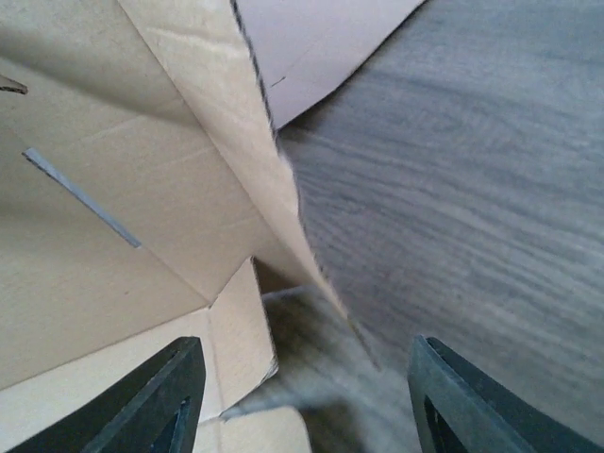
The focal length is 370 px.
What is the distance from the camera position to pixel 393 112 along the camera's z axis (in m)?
0.243

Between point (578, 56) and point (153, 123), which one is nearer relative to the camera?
point (153, 123)

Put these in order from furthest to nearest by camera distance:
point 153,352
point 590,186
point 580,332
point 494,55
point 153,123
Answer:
point 494,55 > point 153,352 > point 590,186 > point 580,332 > point 153,123

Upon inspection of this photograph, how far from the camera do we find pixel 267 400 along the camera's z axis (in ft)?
0.581

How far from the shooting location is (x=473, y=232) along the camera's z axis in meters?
0.183

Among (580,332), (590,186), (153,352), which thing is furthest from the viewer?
(153,352)

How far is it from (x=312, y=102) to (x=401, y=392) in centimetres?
19.7

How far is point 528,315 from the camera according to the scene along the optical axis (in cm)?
15.6

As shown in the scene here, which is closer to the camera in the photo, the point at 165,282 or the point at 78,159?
the point at 78,159

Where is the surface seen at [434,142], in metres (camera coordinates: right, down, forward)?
(0.080, -0.050, 0.219)

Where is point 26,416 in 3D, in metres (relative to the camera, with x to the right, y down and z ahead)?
(-0.163, 0.113, 0.218)

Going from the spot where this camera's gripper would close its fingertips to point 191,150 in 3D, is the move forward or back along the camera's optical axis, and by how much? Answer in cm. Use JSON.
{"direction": "forward", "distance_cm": 3.3}

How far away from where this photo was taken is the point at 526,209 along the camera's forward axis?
17.9cm

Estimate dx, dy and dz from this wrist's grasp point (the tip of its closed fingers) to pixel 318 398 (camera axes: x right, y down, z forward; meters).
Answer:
(0.007, 0.045, 0.074)

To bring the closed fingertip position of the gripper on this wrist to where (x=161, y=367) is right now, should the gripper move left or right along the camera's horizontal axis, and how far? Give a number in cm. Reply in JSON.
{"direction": "left", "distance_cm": 3.0}

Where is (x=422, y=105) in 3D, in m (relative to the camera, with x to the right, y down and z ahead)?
(0.079, -0.078, 0.237)

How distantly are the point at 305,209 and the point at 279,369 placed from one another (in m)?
0.094

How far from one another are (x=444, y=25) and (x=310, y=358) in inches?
9.88

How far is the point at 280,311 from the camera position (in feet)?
0.652

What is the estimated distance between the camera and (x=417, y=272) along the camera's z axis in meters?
0.183

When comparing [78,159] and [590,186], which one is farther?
[590,186]

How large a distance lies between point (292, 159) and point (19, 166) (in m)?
0.164

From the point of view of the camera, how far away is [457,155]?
0.209m

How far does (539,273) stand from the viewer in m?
0.162

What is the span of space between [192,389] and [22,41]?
0.099m

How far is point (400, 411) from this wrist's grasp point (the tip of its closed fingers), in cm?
8.5

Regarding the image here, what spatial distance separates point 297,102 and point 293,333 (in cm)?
16.8
